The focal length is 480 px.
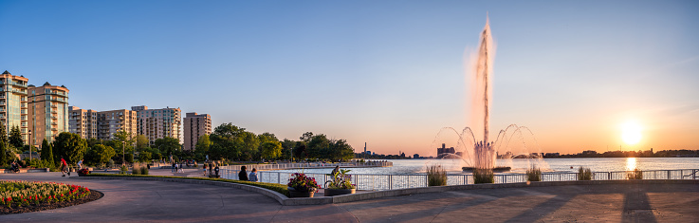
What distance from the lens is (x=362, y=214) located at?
14.4 meters

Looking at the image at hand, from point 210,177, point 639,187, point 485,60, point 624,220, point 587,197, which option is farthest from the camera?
point 485,60

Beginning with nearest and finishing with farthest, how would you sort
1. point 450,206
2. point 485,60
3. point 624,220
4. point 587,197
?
point 624,220 → point 450,206 → point 587,197 → point 485,60

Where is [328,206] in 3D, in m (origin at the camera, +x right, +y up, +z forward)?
(-0.72, -3.25, 16.42)

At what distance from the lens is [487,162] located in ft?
188

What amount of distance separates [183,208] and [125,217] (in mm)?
2381

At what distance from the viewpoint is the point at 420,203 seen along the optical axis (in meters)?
17.2

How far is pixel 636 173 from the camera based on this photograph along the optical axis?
2875 centimetres

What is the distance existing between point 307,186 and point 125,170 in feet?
111

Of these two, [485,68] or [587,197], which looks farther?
[485,68]

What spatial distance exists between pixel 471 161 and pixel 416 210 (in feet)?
157

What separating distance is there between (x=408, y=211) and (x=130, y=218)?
8.31 meters

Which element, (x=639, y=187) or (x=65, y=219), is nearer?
(x=65, y=219)

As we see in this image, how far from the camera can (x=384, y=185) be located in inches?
1599

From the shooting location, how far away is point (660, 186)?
1008 inches

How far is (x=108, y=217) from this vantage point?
14125 millimetres

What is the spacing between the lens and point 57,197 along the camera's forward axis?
17766 millimetres

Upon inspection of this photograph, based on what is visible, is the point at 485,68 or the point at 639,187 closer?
the point at 639,187

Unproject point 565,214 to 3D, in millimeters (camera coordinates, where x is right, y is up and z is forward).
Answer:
(6427, -3073, 14242)

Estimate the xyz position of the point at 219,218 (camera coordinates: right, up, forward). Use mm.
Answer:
(-3735, -3081, 13773)

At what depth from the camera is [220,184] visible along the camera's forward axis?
27438 millimetres

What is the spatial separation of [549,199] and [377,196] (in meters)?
6.60

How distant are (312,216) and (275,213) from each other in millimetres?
1356
